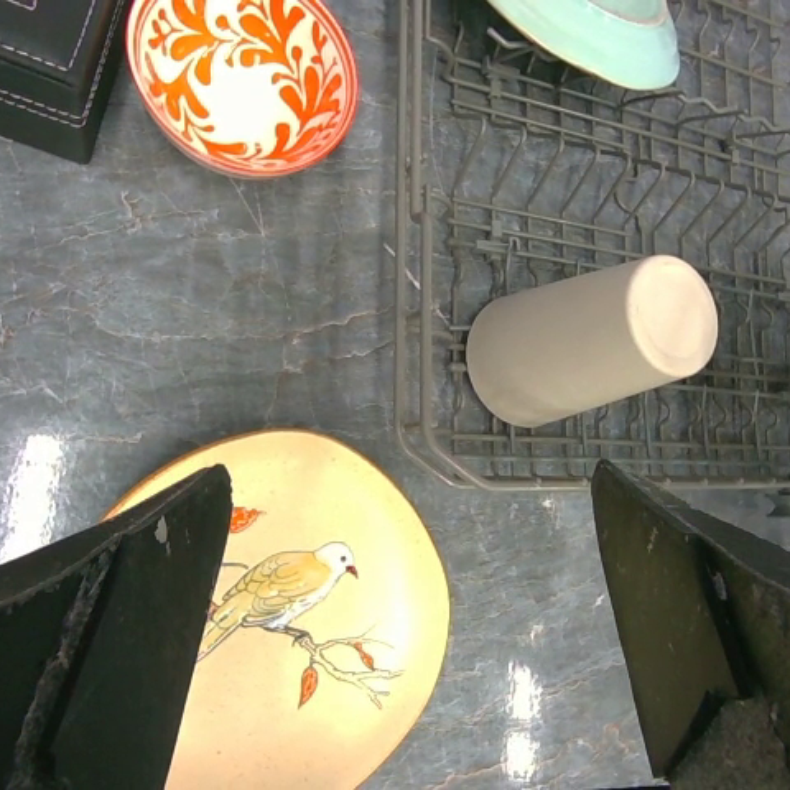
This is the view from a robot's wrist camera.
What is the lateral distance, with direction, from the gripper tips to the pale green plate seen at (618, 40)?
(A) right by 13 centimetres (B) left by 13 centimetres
A
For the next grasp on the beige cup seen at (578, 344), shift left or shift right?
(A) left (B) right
B
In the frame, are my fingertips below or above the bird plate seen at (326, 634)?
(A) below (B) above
B
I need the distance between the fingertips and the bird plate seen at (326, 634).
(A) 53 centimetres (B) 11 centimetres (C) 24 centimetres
C
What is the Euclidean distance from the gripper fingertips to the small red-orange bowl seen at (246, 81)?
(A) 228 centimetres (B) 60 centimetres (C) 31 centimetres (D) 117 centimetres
C
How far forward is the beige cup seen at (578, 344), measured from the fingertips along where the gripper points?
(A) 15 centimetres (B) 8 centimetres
A
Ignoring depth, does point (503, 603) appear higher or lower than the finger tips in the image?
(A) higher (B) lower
B
